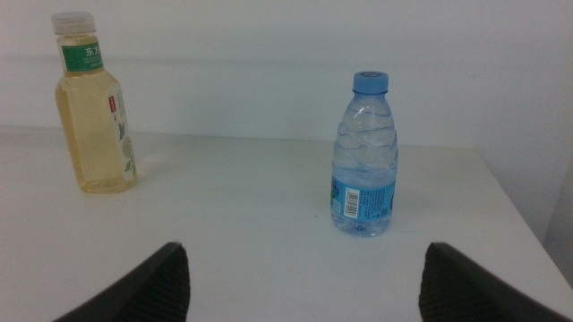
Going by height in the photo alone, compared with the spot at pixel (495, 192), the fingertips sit lower.
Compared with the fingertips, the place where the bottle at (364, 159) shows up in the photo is higher.
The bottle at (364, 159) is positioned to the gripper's right.
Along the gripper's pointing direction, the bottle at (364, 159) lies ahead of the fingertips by 261 mm.
